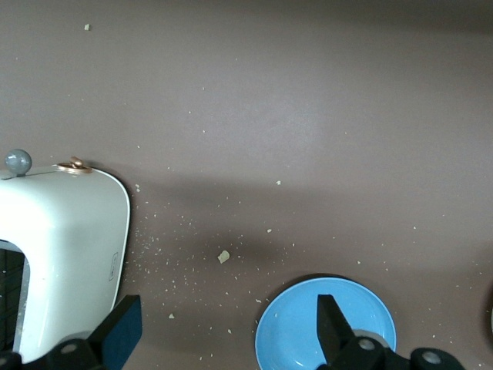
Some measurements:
Input: Would cropping away the left half of this picture keep the white appliance at pixel 65,211 in view?
(A) no
(B) yes
Output: (A) no
Input: Suppose the planner mirrors the frame horizontally. Which side, left or right, holds the white appliance at pixel 65,211?
(A) left
(B) right
Output: (B) right
